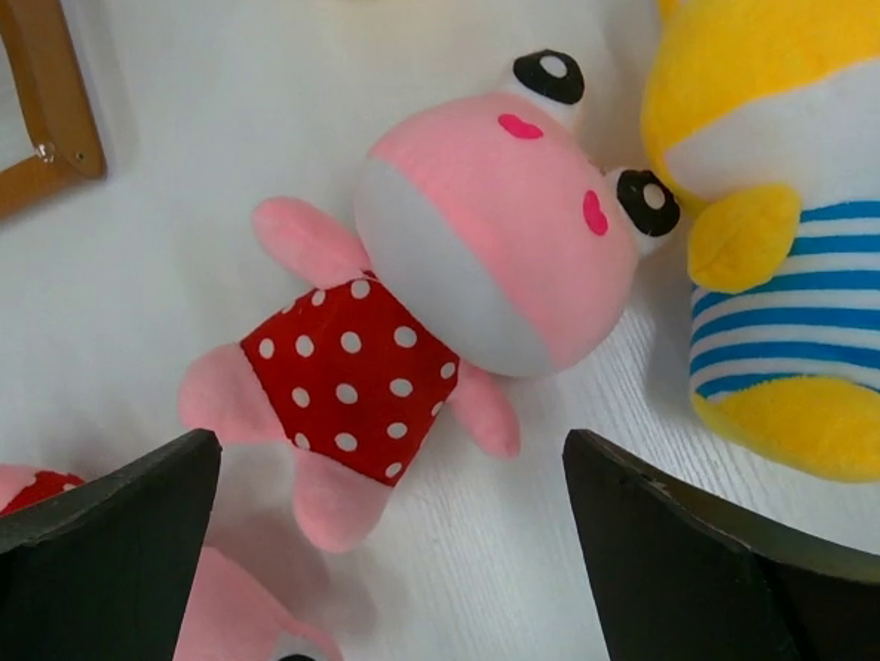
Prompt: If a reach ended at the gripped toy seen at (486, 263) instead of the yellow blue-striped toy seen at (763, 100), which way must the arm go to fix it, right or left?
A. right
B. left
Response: A

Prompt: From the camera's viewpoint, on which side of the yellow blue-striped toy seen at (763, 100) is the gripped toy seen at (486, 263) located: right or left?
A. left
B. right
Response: A

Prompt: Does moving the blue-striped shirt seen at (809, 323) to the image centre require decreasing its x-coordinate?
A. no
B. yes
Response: B

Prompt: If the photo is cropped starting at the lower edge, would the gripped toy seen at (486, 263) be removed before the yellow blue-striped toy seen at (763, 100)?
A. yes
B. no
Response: A

